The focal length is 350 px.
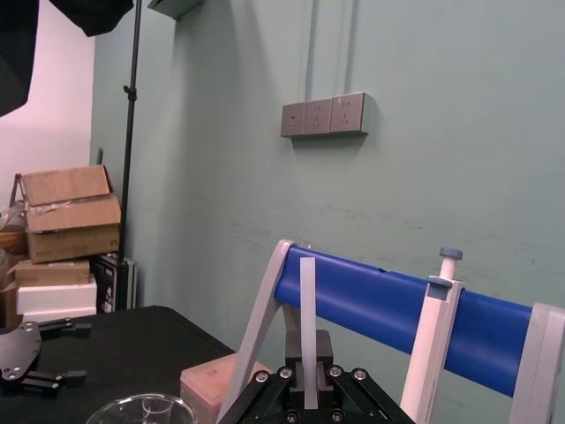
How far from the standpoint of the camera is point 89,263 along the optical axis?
6.046ft

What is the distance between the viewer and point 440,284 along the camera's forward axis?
280 mm

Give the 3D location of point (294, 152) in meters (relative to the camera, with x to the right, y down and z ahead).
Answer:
(0.023, -0.183, 0.974)

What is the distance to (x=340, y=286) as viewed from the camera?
1.235 ft

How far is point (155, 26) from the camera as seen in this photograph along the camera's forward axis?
165.3 centimetres

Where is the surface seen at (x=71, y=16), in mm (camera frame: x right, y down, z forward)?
(-689, -645, 1103)

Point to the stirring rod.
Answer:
(307, 300)

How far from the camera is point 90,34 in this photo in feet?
3.81

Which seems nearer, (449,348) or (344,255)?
(449,348)

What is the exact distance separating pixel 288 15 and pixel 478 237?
0.80 meters

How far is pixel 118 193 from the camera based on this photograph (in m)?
2.05

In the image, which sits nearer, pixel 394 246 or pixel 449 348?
pixel 449 348

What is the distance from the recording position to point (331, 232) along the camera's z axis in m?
0.88

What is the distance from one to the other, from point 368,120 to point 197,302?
956 millimetres

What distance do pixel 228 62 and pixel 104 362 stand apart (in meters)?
1.01

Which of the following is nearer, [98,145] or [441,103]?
[441,103]

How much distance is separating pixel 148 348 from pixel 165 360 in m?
0.06

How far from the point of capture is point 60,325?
0.45 meters
